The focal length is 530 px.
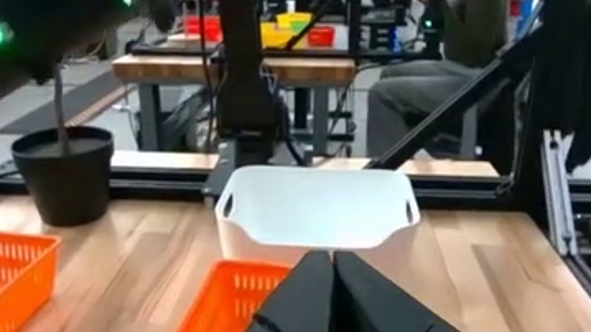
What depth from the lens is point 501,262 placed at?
58.0 cm

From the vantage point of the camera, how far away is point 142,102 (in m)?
1.770

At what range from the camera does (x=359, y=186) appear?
0.595 metres

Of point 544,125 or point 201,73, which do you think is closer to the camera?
point 544,125

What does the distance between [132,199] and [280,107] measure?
239 millimetres

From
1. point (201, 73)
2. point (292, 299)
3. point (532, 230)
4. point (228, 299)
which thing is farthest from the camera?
point (201, 73)

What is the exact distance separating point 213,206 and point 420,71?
1.058 metres

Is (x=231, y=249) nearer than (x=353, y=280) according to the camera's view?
No

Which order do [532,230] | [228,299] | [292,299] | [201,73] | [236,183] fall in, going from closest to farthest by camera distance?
[292,299], [228,299], [236,183], [532,230], [201,73]

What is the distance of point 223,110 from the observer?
675 millimetres

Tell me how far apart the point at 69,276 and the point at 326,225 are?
28.0cm

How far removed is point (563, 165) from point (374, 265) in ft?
1.003

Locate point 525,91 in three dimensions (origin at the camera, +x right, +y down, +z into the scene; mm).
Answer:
(284, -92, 661)

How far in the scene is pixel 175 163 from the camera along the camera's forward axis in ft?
2.668

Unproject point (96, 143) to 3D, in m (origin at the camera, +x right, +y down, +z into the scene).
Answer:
(-0.253, -0.028, 0.675)

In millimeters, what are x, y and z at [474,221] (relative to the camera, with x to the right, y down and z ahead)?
(226, 70, 673)

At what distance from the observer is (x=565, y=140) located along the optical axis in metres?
0.654

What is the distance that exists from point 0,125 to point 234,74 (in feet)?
11.668

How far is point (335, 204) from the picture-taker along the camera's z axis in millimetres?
599

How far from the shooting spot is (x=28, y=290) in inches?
18.55

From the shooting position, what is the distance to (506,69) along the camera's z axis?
2.117 ft

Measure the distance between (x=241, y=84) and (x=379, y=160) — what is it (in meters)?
0.194

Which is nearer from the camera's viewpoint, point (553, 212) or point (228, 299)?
point (228, 299)
